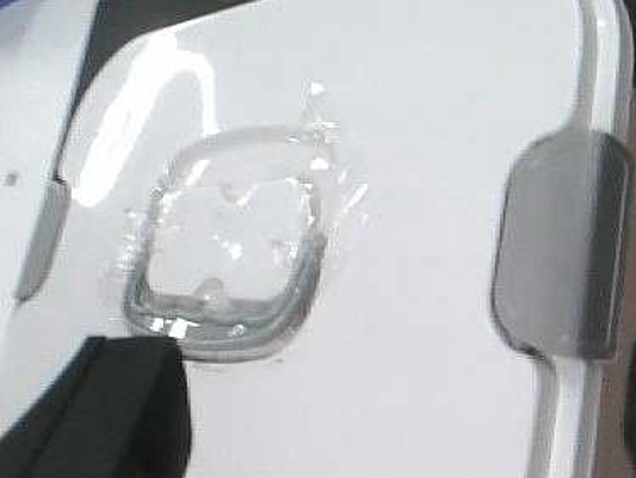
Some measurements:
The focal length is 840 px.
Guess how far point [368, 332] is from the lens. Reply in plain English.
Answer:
The photo places point [368, 332] at a depth of 286 mm.
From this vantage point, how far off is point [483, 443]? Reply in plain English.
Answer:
The camera depth at point [483, 443] is 248 mm.
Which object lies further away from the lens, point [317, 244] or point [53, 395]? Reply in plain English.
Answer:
Seen from the camera, of point [317, 244] and point [53, 395] the further one is point [317, 244].
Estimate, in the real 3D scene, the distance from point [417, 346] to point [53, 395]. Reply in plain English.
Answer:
Measured point to point, point [417, 346] and point [53, 395] are 183 mm apart.
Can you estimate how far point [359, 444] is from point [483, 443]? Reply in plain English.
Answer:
Measured point to point, point [483, 443] and point [359, 444] are 46 mm apart.
